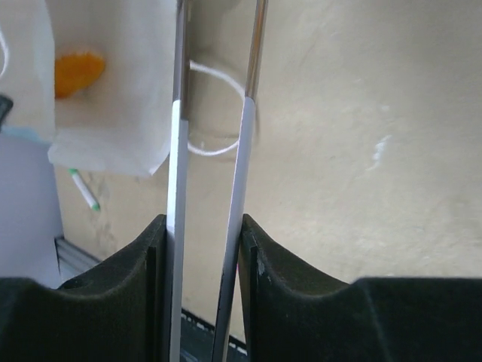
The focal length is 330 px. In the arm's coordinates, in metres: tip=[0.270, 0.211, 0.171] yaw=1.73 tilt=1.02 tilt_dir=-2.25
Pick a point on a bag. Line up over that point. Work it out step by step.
Bag: at (126, 132)
Going straight down, the gripper lands at: (354, 176)
Error right in the image ≈ -0.291 m
Error up in the image ≈ 0.027 m
Image right, in the arm's axes = (cos(yaw), sin(yaw)) = (cos(1.73), sin(1.73)) = (-0.159, 0.987)
Image up, in the arm's axes = (-sin(yaw), cos(yaw)) = (-0.987, -0.159)
Move = error right × image right + error up × image up = -0.291 × (-0.159, 0.987) + 0.027 × (-0.987, -0.159) = (0.020, -0.292) m
Goal = tip + move = (0.270, 0.211) + (0.020, -0.292) = (0.290, -0.081) m
Distance to move = √(0.020² + (-0.292)²) = 0.293 m
Lined up before moving (within 0.02 m)? 0.293 ≥ 0.02, so no
